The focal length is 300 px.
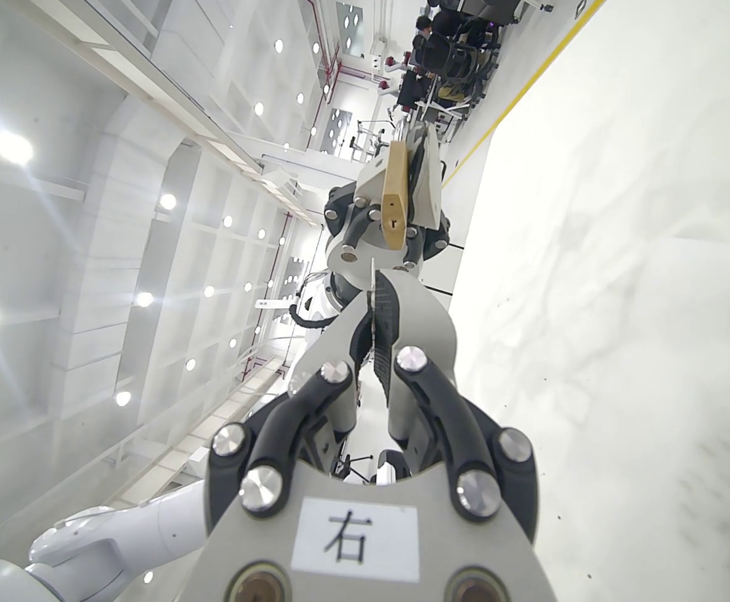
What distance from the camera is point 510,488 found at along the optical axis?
0.064 metres

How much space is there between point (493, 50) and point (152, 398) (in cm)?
666.1

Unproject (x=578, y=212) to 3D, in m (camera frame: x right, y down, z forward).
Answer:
(0.202, -0.084, 0.272)

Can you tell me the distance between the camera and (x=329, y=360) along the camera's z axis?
95 mm

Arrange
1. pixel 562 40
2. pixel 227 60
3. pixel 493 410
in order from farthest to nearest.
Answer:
pixel 227 60
pixel 562 40
pixel 493 410

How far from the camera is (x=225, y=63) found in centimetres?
337.1

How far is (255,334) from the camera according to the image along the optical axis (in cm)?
625.6

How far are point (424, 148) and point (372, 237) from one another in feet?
0.217

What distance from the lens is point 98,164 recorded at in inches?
103.25

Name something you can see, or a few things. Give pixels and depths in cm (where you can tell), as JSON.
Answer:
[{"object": "thin silver key", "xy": [372, 280]}, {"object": "lock", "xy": [394, 195], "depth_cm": 12.9}]

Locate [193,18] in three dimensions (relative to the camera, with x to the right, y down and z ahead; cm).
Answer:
(-182.8, -302.5, 276.8)

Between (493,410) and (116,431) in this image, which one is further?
(116,431)

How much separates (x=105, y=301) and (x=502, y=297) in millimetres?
4017

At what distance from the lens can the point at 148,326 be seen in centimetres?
372.4

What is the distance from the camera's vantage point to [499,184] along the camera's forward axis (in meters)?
0.480

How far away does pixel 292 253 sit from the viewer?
6.236 metres

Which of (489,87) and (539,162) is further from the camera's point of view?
(489,87)

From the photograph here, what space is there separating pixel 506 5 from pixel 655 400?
13.720ft
